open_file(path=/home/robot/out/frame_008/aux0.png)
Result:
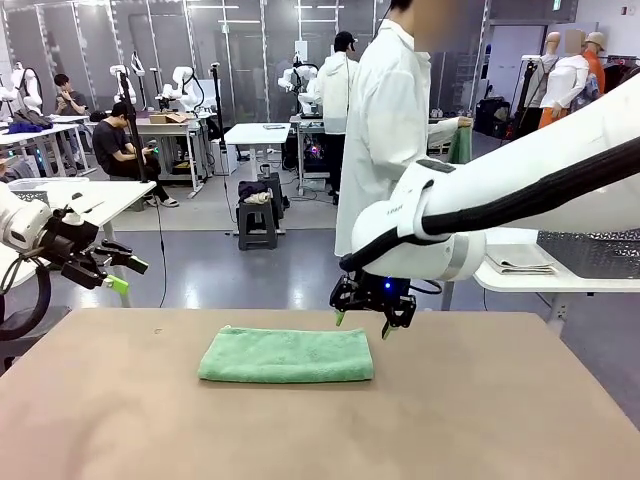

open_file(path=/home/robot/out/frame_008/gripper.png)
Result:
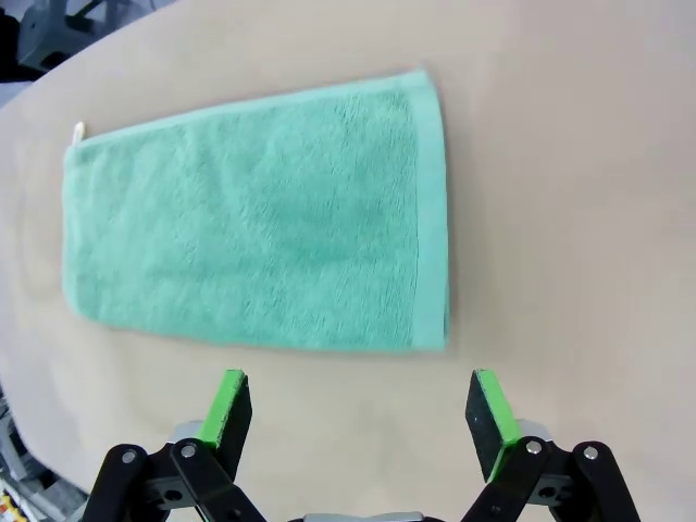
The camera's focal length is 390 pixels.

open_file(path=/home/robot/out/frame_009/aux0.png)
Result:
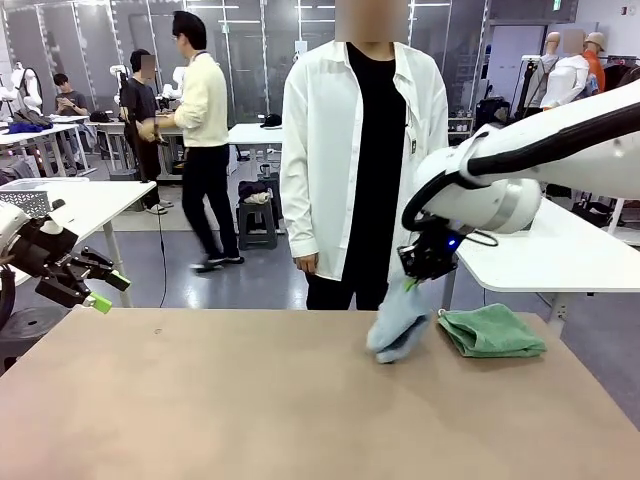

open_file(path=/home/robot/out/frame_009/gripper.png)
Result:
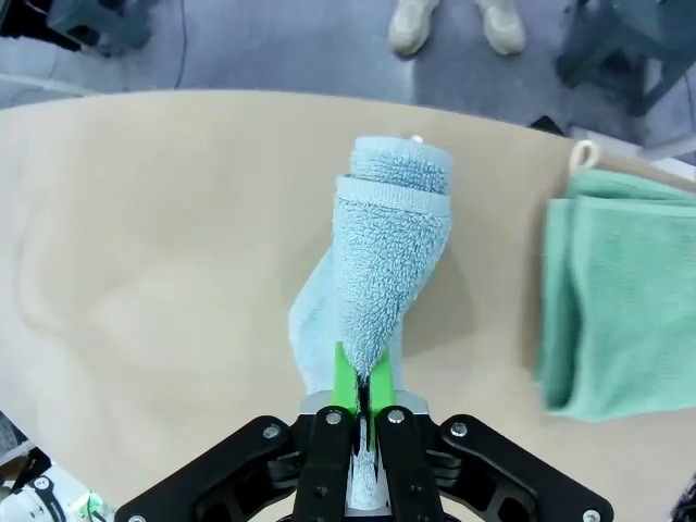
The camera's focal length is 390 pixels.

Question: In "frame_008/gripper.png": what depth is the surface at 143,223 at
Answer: 30.0 centimeters

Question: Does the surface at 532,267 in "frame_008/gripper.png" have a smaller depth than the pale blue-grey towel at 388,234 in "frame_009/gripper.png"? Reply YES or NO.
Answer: NO

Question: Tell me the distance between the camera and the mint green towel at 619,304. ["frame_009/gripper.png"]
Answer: 23.8 centimeters

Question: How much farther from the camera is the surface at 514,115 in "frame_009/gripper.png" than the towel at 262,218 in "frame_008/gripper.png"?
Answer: 78.6 centimeters

